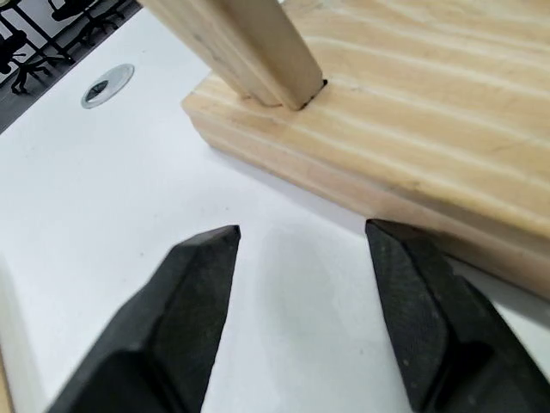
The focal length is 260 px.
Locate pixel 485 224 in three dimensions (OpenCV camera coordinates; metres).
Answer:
(0.053, 0.002, 0.068)

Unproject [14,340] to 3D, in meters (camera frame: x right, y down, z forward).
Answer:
(-0.149, 0.068, 0.141)

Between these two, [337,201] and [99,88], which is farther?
[99,88]

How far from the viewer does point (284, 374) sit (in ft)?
0.29

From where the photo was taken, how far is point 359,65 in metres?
0.10

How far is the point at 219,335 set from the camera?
0.254 feet

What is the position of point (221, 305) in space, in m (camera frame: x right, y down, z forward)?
(-0.018, 0.026, 0.078)

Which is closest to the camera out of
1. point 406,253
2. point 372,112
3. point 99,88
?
point 406,253

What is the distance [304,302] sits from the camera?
9.9 centimetres

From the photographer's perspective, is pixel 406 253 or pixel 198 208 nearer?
pixel 406 253

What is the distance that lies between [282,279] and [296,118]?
0.06m

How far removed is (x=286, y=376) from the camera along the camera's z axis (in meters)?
0.09

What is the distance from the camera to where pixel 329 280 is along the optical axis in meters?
0.10

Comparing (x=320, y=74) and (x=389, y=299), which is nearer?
(x=389, y=299)

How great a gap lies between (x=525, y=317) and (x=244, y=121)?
0.394ft

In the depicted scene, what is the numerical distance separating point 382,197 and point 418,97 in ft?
0.12

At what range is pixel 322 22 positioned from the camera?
0.12m

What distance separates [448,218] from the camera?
0.07 m

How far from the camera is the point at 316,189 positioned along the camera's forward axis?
0.372 ft

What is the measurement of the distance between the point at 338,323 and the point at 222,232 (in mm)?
52

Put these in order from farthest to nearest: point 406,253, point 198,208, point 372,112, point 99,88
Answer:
point 99,88 > point 198,208 > point 372,112 > point 406,253
